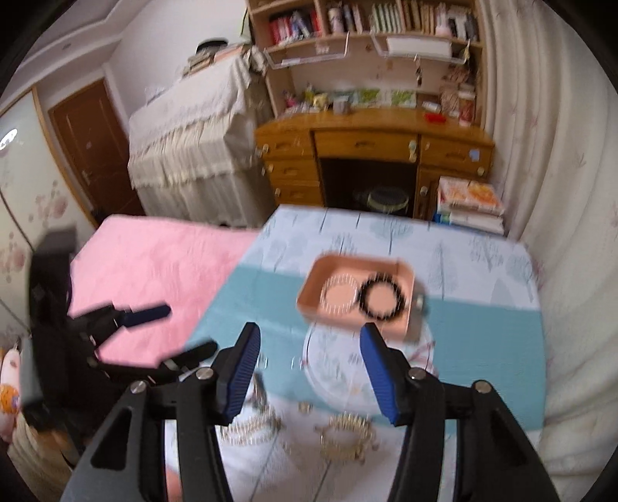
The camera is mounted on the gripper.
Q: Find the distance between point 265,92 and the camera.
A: About 114.2 cm
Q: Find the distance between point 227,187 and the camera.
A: About 136.6 cm
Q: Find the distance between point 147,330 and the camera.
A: About 60.3 cm
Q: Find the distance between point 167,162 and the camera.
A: About 138.3 cm
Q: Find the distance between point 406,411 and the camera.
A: About 6.2 cm
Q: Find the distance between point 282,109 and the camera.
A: About 124.3 cm
